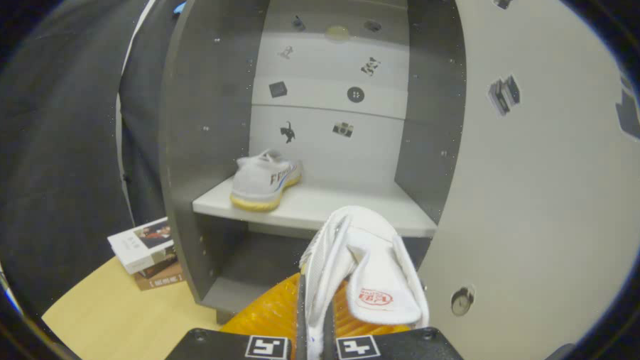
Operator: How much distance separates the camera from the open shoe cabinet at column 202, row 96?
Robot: ~0.278 meters
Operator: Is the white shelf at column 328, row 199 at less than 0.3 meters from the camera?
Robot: no
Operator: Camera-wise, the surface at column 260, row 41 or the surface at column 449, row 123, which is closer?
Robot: the surface at column 449, row 123
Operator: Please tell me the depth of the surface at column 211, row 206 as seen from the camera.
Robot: ~0.282 meters
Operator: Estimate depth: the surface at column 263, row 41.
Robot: ~0.446 meters
